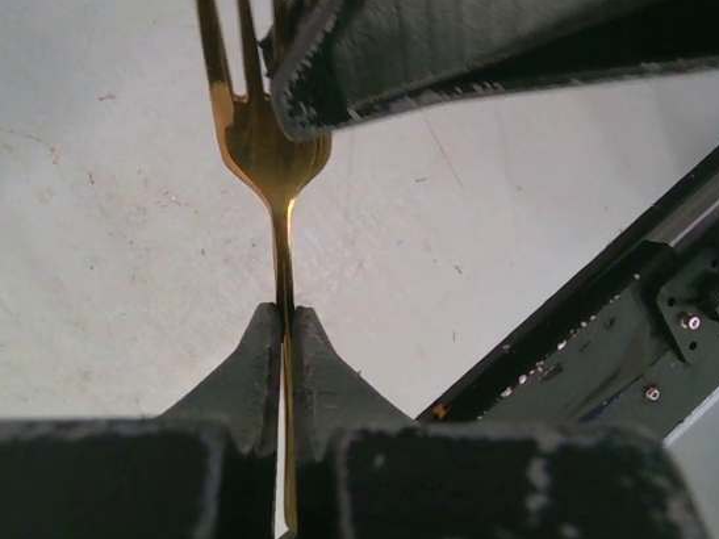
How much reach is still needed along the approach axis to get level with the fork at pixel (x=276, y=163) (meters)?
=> The fork at pixel (x=276, y=163): 0.011 m.
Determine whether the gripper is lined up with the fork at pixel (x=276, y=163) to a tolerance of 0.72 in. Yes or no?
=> no
